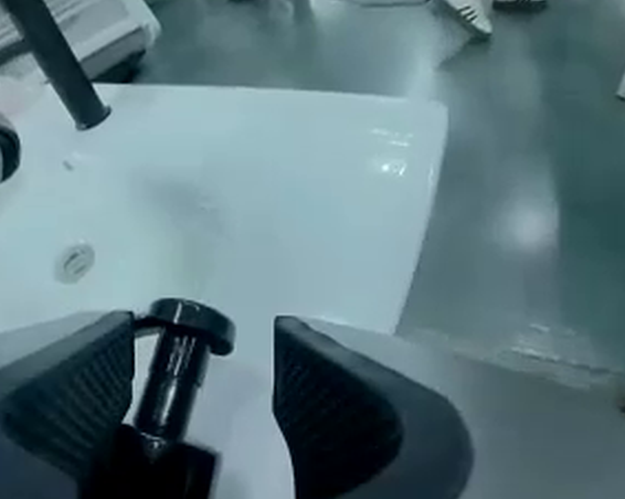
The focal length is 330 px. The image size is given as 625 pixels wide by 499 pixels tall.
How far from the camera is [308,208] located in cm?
20.3

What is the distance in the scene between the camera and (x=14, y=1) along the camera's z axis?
16.6cm

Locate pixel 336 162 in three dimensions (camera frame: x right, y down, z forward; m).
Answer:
(0.017, -0.055, 0.215)

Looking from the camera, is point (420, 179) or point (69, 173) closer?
point (420, 179)

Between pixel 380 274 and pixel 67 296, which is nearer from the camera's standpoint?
pixel 380 274

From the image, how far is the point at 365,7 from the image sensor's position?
4.627ft

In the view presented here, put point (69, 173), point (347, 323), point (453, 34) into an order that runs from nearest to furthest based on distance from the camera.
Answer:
1. point (347, 323)
2. point (69, 173)
3. point (453, 34)

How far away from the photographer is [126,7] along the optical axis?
0.62 m

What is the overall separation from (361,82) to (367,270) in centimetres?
110.3

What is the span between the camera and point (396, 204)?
0.19 m

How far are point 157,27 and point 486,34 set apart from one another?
3.899 feet

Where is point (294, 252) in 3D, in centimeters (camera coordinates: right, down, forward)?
(-0.9, 0.2, 18.9)

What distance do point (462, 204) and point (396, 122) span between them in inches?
25.33

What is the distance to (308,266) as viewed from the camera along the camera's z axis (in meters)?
0.18

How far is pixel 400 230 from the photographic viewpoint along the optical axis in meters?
0.18

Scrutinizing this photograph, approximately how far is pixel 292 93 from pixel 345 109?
0.05 metres

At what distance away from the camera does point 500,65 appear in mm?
1011

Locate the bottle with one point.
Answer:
[138,493]
